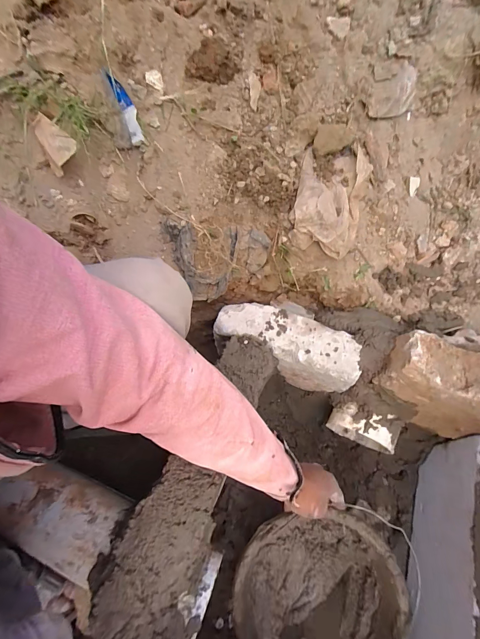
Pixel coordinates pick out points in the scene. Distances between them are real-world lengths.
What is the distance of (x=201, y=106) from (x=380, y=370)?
0.488 metres

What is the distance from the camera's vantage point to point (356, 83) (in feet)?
1.628

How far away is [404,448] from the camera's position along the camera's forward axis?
615 millimetres

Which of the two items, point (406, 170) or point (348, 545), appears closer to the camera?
point (348, 545)

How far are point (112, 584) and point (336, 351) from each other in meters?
0.428

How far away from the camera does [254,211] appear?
0.509m

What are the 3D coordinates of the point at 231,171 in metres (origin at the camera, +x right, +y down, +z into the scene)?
(-0.014, -0.235, 0.491)

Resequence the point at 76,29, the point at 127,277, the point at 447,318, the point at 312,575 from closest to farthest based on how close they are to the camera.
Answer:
1. the point at 127,277
2. the point at 76,29
3. the point at 312,575
4. the point at 447,318

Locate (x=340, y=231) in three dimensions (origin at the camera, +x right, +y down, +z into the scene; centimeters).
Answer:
(16.3, -14.3, 50.2)

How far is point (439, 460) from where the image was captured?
0.557 m

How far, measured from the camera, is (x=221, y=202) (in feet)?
1.632

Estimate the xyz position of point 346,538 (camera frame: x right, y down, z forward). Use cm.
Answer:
(17.7, 36.3, 51.3)

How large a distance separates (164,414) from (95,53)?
0.511 metres

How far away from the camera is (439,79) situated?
52.9 cm

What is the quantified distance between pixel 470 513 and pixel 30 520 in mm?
623

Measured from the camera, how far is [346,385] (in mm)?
514

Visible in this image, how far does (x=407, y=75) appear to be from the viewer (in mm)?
517

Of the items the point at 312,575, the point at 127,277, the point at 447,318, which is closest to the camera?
the point at 127,277

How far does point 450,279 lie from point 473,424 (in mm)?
256

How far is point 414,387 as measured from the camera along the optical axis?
446 millimetres

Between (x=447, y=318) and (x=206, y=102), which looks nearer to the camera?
(x=206, y=102)

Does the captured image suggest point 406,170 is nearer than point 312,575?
No

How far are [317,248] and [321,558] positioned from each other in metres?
0.515
